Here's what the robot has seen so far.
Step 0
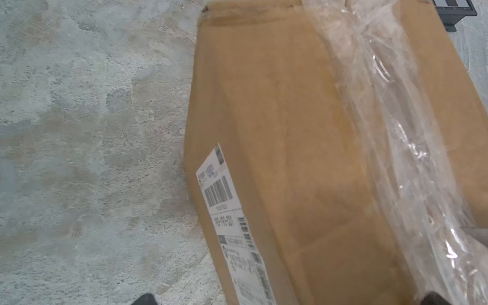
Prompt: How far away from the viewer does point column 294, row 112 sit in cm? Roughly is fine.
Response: 9

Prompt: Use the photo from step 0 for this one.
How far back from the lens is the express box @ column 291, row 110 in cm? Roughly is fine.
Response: 9

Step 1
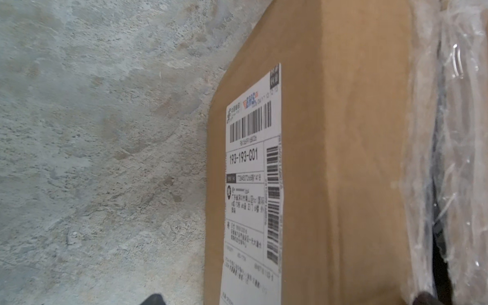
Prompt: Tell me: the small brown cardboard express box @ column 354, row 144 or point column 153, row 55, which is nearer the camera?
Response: small brown cardboard express box @ column 354, row 144

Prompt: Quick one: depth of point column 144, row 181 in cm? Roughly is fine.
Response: 21

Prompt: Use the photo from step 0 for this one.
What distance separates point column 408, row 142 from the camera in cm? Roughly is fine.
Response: 10

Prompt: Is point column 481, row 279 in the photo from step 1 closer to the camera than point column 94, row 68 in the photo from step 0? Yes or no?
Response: Yes

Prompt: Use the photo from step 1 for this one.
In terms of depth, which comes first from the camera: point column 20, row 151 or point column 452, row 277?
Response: point column 452, row 277

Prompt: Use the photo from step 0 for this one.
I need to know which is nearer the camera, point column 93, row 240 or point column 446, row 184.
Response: point column 446, row 184

